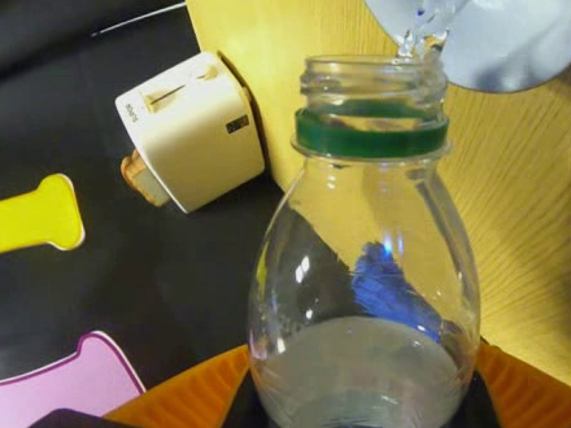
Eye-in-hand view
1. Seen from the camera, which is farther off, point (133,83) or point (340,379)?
point (133,83)
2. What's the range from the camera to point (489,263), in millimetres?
259mm
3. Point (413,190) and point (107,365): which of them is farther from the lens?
point (107,365)
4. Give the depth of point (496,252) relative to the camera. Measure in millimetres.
243mm
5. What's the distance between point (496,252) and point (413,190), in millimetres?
191mm
